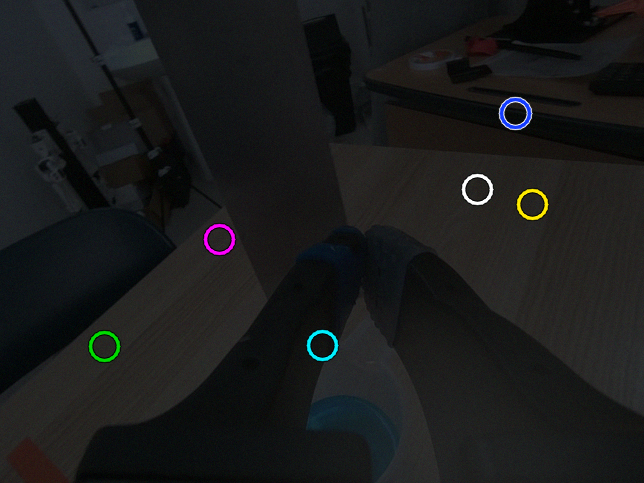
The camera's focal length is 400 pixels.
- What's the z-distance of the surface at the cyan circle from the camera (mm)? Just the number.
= 97
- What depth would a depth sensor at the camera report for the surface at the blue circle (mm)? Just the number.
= 555
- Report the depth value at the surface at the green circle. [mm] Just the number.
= 405
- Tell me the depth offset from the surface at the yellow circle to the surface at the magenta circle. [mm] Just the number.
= 82
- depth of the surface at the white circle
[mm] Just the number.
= 466
